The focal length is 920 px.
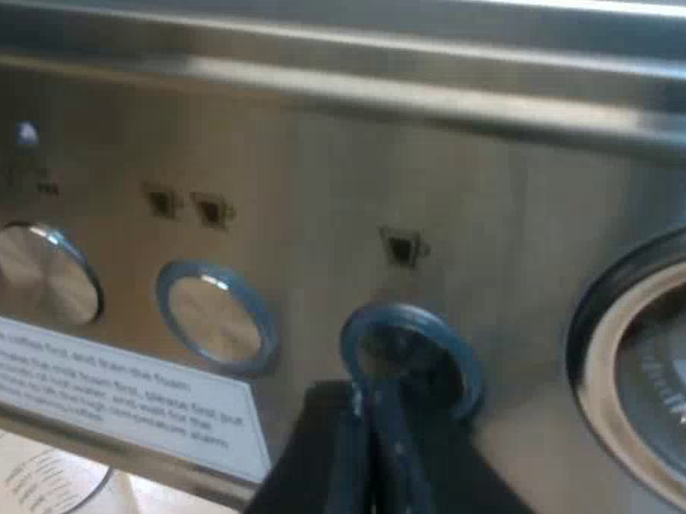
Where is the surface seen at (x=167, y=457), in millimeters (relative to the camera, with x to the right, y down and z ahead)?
(-31, 35, 164)

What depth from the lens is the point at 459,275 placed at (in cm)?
10.9

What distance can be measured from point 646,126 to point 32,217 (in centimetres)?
9.1

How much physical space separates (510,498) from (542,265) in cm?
2.9

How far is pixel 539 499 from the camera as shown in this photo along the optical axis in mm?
127

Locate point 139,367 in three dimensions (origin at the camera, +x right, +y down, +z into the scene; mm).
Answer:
(-33, 18, 150)

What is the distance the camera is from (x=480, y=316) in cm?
11.1

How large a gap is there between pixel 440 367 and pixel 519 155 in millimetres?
34

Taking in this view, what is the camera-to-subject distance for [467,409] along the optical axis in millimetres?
121

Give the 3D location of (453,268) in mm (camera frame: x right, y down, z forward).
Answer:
(13, 1, 109)

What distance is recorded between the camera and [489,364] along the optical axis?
0.115 meters

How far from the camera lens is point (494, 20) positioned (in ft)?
0.291

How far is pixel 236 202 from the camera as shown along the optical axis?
0.117 meters

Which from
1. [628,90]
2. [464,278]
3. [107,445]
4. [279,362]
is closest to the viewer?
[628,90]

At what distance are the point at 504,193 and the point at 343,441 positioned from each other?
3.2 centimetres

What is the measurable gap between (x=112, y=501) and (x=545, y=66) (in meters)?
0.284

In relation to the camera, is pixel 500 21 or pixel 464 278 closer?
pixel 500 21

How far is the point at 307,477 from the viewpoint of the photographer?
3.50 inches

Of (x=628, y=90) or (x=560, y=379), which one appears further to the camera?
(x=560, y=379)

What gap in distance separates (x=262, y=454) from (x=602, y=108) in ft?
0.285

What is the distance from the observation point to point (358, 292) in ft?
0.387

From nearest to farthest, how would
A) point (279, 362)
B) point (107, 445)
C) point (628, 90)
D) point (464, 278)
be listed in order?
point (628, 90), point (464, 278), point (279, 362), point (107, 445)
